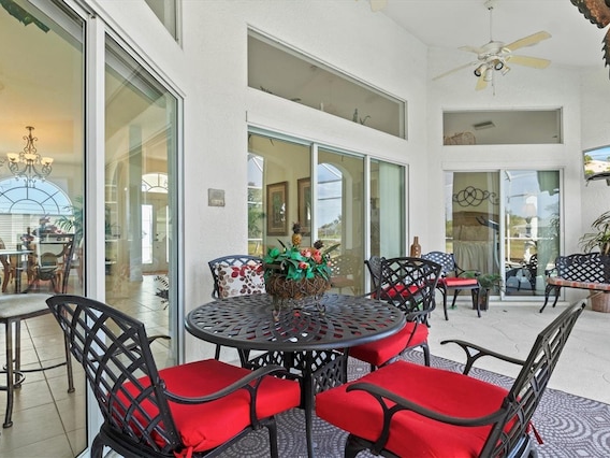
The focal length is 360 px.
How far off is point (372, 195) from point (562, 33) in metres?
3.39

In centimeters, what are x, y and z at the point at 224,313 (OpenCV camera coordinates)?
(-44, 46, 198)

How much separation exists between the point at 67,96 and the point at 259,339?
5.50ft

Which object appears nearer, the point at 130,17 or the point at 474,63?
the point at 130,17

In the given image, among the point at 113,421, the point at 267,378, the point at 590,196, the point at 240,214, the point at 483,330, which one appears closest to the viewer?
the point at 113,421

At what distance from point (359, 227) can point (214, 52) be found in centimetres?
280

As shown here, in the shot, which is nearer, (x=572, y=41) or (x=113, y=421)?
(x=113, y=421)

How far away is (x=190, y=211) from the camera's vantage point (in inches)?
119

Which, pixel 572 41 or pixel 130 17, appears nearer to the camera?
pixel 130 17

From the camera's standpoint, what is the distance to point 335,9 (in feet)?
14.9

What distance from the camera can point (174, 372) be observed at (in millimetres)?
1691

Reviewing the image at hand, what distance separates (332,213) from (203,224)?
189 cm

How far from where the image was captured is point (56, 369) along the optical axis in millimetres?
2134

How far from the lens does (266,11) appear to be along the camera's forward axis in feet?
12.3

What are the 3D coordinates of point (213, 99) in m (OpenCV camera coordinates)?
(-0.83, -1.17, 3.28)

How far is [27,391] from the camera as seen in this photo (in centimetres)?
210

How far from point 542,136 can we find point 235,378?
252 inches

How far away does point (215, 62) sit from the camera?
3.29 metres

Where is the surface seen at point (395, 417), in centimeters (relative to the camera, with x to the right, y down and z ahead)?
(32, 67, 130)

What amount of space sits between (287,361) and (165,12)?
8.69 feet

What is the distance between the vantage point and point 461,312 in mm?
5311

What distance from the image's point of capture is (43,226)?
1857 millimetres

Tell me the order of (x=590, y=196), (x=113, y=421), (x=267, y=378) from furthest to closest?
1. (x=590, y=196)
2. (x=267, y=378)
3. (x=113, y=421)
